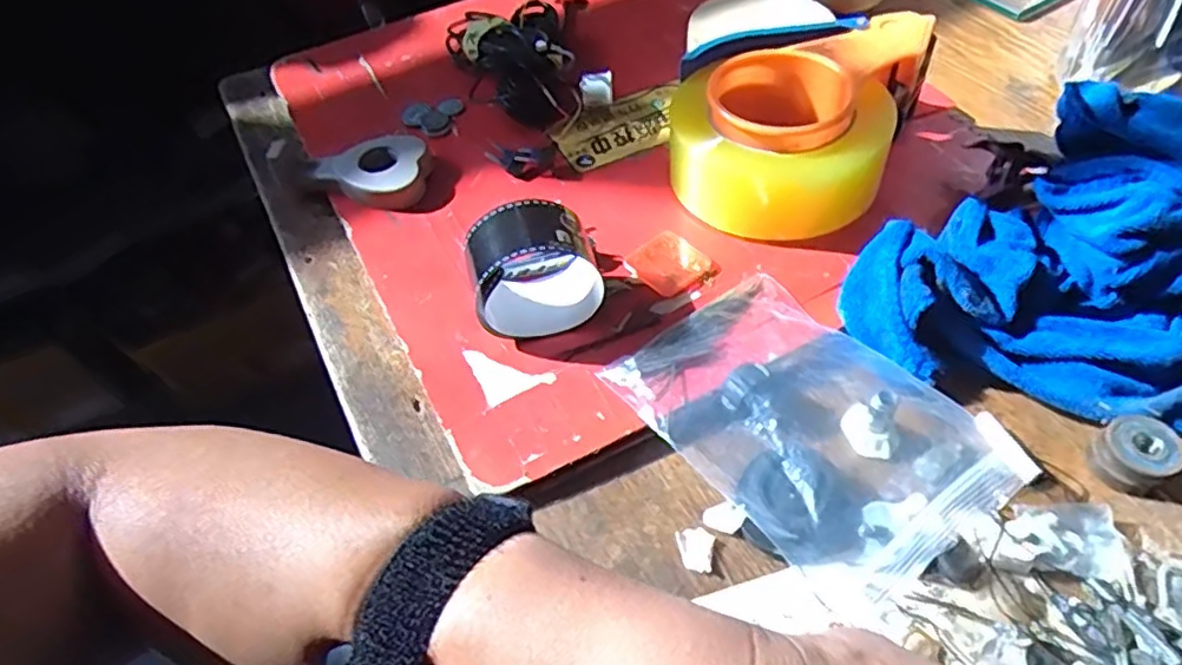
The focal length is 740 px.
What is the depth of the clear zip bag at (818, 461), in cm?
32.9
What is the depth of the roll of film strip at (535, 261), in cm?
36.5
